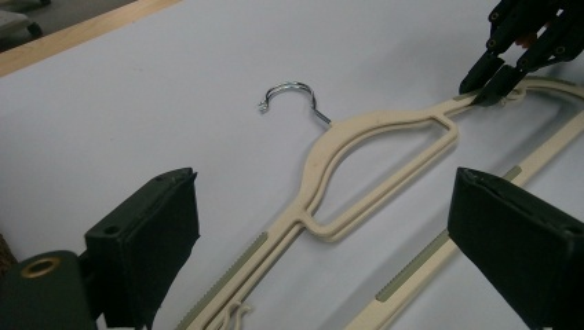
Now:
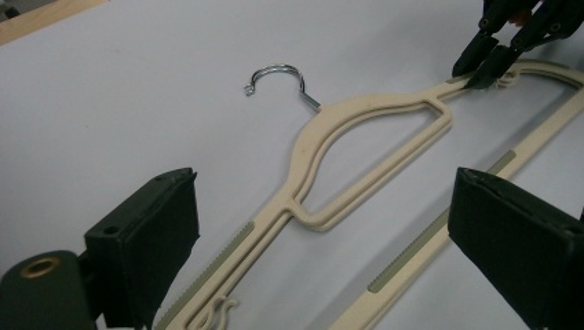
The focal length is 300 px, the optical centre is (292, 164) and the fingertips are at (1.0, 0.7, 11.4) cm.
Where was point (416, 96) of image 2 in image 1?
[423, 113]
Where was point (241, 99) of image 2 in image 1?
[255, 116]
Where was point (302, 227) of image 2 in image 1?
[313, 238]
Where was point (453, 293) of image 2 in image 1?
[460, 304]
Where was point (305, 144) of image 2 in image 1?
[316, 159]
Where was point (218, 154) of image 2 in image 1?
[232, 167]
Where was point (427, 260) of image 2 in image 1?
[434, 271]
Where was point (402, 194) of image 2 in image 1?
[410, 206]
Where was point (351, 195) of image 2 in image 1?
[361, 208]
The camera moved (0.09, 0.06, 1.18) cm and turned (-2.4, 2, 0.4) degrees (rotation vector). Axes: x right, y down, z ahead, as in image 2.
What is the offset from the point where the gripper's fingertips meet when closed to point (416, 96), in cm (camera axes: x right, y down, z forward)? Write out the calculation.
In image 1: (423, 113)
Lens distortion: small
Corrected for the turn = (423, 113) rotated by (2.4, -2, -0.4) degrees = (411, 100)
Shift in x = 411 - 416 = -5 px, too small to triangulate
Depth by eye ~ 25.0 cm
Right of the camera = (x - centre x) * depth / focal length = (416 - 292) * 25.0 / 300 = 10.3 cm
Down from the camera = (y - centre y) * depth / focal length = (96 - 164) * 25.0 / 300 = -5.7 cm
From the fingertips = (right, down, depth) - fingertips = (10.3, -5.7, 25.0) - (1.0, 0.7, 11.4) = (9.3, -6.4, 13.6) cm
Between the fingers? no
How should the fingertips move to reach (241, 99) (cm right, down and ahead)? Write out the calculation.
In image 1: (255, 116)
Lens distortion: small
Corrected for the turn = (255, 116) rotated by (2.4, -2, -0.4) degrees = (244, 103)
Shift in y = 103 - 99 = 4 px, too small to triangulate
Depth by eye ~ 26.0 cm
Right of the camera = (x - centre x) * depth / focal length = (241 - 292) * 26.0 / 300 = -4.4 cm
Down from the camera = (y - centre y) * depth / focal length = (99 - 164) * 26.0 / 300 = -5.6 cm
From the fingertips = (right, down, depth) - fingertips = (-4.4, -5.6, 26.0) - (1.0, 0.7, 11.4) = (-5.4, -6.3, 14.6) cm
Between the fingers? no
